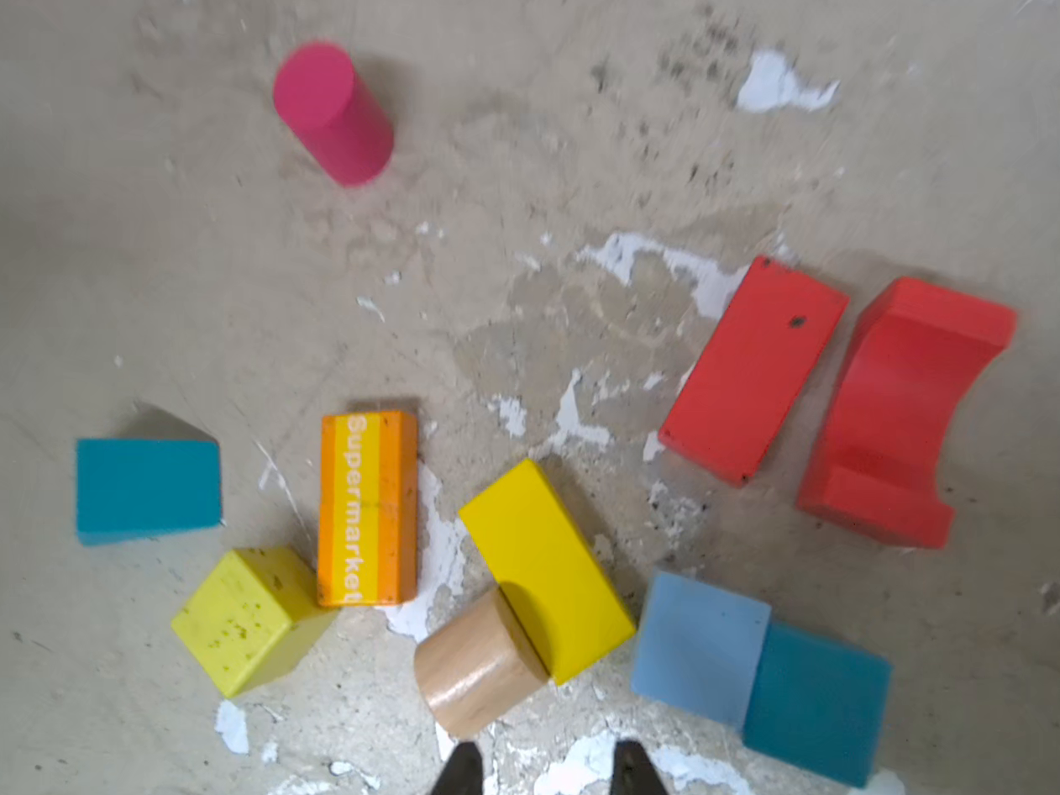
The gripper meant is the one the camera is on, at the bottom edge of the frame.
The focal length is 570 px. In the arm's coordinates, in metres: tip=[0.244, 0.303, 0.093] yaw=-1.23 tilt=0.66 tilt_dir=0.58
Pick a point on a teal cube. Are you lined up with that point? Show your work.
Teal cube: pixel (817, 702)
Spot straight below the gripper: (589, 674)
Error right in the picture ≈ 0.059 m
Error up in the picture ≈ 0.001 m
Picture right, in the arm's axes = (cos(yaw), sin(yaw)) = (cos(-1.23), sin(-1.23)) = (0.334, -0.942)
Picture up, in the arm's axes = (-sin(yaw), cos(yaw)) = (0.942, 0.334)
Move = error right × picture right + error up × picture up = 0.059 × (0.334, -0.942) + 0.001 × (0.942, 0.334) = (0.021, -0.055) m
Target = tip + move = (0.244, 0.303) + (0.021, -0.055) = (0.265, 0.248) m
Length of the move = √(0.021² + (-0.055)²) = 0.059 m
Lined up (within 0.02 m)? 0.059 ≥ 0.02, so no
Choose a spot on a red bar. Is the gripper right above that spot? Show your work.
Red bar: pixel (753, 371)
Spot straight below the gripper: (589, 674)
Error right in the picture ≈ 0.051 m
Error up in the picture ≈ 0.084 m
Picture right, in the arm's axes = (cos(yaw), sin(yaw)) = (cos(-1.23), sin(-1.23)) = (0.334, -0.942)
Picture up, in the arm's axes = (-sin(yaw), cos(yaw)) = (0.942, 0.334)
Move = error right × picture right + error up × picture up = 0.051 × (0.334, -0.942) + 0.084 × (0.942, 0.334) = (0.096, -0.020) m
Target = tip + move = (0.244, 0.303) + (0.096, -0.020) = (0.340, 0.283) m
Length of the move = √(0.096² + (-0.020)²) = 0.098 m
Lined up (within 0.02 m)? 0.098 ≥ 0.02, so no
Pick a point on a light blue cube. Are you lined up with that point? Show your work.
Light blue cube: pixel (700, 646)
Spot straight below the gripper: (589, 674)
Error right in the picture ≈ 0.031 m
Error up in the picture ≈ 0.013 m
Picture right, in the arm's axes = (cos(yaw), sin(yaw)) = (cos(-1.23), sin(-1.23)) = (0.334, -0.942)
Picture up, in the arm's axes = (-sin(yaw), cos(yaw)) = (0.942, 0.334)
Move = error right × picture right + error up × picture up = 0.031 × (0.334, -0.942) + 0.013 × (0.942, 0.334) = (0.023, -0.025) m
Target = tip + move = (0.244, 0.303) + (0.023, -0.025) = (0.267, 0.278) m
Length of the move = √(0.023² + (-0.025)²) = 0.034 m
Lined up (within 0.02 m)? 0.034 ≥ 0.02, so no
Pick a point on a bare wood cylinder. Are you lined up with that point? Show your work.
Bare wood cylinder: pixel (479, 664)
Spot straight below the gripper: (589, 674)
Error right in the picture ≈ -0.028 m
Error up in the picture ≈ 0.007 m
Picture right, in the arm's axes = (cos(yaw), sin(yaw)) = (cos(-1.23), sin(-1.23)) = (0.334, -0.942)
Picture up, in the arm's axes = (-sin(yaw), cos(yaw)) = (0.942, 0.334)
Move = error right × picture right + error up × picture up = -0.028 × (0.334, -0.942) + 0.007 × (0.942, 0.334) = (-0.003, 0.029) m
Target = tip + move = (0.244, 0.303) + (-0.003, 0.029) = (0.241, 0.332) m
Length of the move = √((-0.003)² + 0.029²) = 0.029 m
Lined up (within 0.02 m)? 0.029 ≥ 0.02, so no
